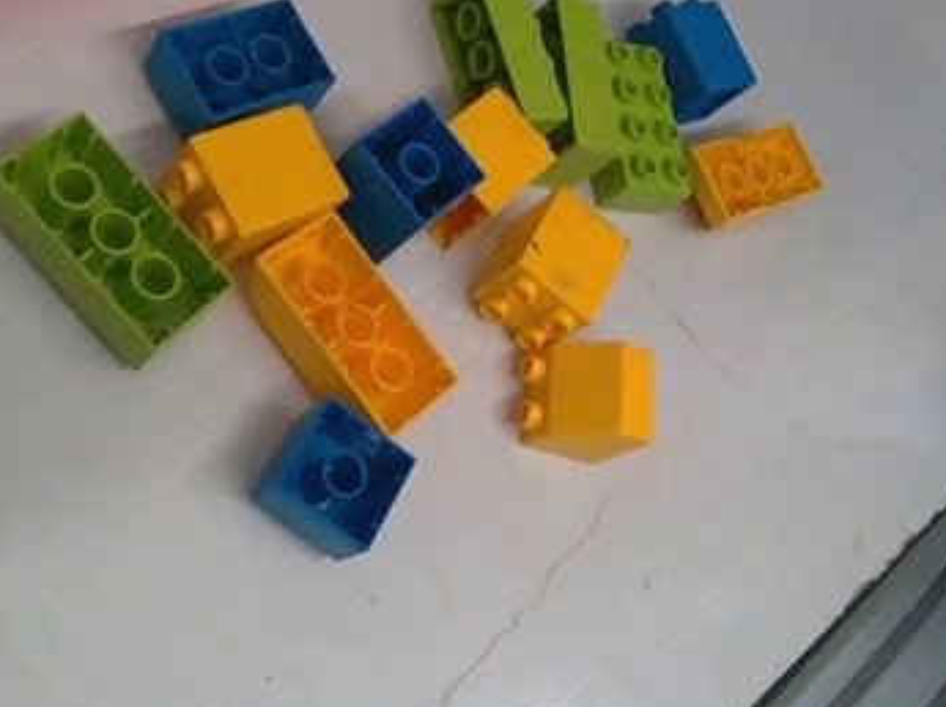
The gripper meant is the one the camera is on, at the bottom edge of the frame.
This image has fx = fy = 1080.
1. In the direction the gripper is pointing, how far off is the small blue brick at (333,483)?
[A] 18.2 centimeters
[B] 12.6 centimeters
A
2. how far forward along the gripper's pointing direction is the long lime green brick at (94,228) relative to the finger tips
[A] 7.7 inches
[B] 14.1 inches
A
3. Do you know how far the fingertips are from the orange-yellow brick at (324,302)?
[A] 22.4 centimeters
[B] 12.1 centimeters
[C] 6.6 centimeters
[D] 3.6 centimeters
A
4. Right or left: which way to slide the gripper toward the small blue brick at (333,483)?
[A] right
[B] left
B
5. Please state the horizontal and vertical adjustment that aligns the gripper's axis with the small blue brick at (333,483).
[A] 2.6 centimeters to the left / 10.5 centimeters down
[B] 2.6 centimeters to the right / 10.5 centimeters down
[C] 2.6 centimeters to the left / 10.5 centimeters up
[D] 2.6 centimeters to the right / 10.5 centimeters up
A
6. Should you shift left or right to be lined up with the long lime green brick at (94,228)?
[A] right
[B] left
B
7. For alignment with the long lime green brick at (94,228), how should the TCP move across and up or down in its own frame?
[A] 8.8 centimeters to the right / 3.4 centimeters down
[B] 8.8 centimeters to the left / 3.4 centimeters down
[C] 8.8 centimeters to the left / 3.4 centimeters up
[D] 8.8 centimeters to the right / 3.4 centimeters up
B
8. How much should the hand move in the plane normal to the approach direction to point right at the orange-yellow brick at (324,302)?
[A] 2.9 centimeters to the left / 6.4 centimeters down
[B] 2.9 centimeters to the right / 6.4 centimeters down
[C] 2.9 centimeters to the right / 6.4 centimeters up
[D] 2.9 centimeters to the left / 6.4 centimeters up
A
